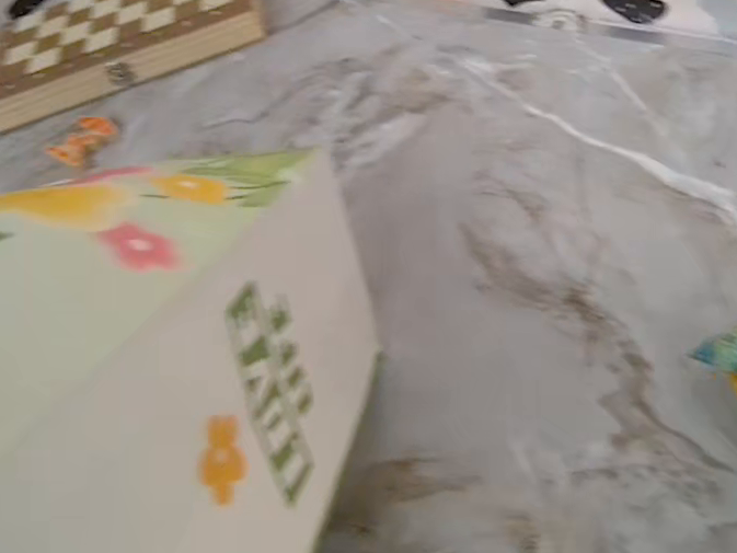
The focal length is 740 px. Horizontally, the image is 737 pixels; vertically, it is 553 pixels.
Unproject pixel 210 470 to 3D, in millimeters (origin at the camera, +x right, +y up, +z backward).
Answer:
(-45, -51, -220)

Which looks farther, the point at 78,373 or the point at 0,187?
the point at 0,187

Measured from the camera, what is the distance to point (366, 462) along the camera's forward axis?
35.8 cm

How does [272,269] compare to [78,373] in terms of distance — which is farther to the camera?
[272,269]

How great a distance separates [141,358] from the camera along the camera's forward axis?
0.196m

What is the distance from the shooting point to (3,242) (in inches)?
7.55

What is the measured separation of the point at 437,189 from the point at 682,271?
0.152 meters

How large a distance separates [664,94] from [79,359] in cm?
38.1

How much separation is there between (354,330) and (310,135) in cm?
20.4

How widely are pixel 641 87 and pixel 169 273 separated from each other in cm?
34.3

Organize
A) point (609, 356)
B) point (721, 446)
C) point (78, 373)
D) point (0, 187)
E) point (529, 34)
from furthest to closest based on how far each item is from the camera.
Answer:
1. point (0, 187)
2. point (529, 34)
3. point (609, 356)
4. point (721, 446)
5. point (78, 373)

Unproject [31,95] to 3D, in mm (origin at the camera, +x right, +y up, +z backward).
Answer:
(-273, 139, -614)

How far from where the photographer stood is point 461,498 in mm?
333

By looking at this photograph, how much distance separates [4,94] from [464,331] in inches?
17.59

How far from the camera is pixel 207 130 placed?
0.550m

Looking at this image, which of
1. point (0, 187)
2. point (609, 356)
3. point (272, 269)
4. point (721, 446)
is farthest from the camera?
point (0, 187)

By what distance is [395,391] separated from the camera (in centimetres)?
37.6

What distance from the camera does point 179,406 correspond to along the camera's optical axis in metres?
0.209

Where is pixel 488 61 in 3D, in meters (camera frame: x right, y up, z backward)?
(0.086, 0.142, -0.505)

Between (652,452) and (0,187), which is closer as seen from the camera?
(652,452)

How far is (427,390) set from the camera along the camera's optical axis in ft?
1.214

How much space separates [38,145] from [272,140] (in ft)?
0.705

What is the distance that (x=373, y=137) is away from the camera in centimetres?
49.2
